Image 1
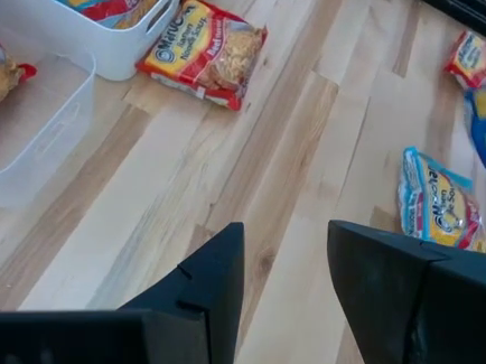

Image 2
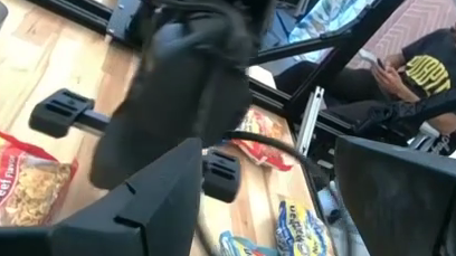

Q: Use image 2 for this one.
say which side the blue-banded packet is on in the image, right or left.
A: right
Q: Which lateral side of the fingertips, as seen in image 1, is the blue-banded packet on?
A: right
